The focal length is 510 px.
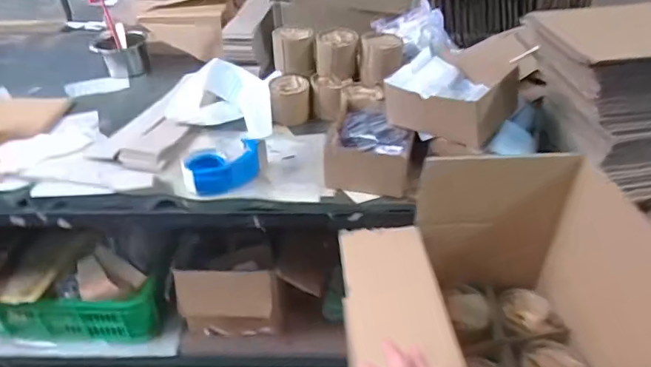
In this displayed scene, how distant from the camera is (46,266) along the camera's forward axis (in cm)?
112.8

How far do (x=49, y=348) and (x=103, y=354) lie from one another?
126 millimetres

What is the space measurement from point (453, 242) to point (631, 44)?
0.698m

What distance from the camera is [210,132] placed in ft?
3.477

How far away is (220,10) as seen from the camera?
1439 mm

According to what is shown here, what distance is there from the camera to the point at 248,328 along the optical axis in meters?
1.133

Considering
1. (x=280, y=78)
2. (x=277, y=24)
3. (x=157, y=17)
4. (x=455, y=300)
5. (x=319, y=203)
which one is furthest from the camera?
(x=157, y=17)

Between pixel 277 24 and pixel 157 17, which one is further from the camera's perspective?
pixel 157 17

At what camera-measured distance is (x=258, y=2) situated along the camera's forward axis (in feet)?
4.363

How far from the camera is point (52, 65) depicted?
62.19 inches

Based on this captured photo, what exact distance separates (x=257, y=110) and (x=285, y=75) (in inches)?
4.65

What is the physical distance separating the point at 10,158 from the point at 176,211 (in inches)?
14.52

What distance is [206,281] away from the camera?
1.071m

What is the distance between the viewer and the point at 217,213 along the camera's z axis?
0.903 m

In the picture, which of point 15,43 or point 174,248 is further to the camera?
point 15,43

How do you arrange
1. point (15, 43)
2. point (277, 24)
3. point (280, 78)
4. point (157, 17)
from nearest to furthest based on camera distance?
1. point (280, 78)
2. point (277, 24)
3. point (157, 17)
4. point (15, 43)

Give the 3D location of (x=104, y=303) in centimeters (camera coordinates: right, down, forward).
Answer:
(-48.1, 26.2, 111.3)

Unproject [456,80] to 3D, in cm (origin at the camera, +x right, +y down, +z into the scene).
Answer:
(24.5, -19.3, 95.3)

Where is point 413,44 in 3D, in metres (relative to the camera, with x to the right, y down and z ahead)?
(0.188, -0.298, 1.097)

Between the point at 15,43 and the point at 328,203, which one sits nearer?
the point at 328,203

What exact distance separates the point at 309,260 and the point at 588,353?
564mm

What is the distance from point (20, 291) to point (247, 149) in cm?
60.2

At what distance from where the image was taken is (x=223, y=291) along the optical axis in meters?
1.072
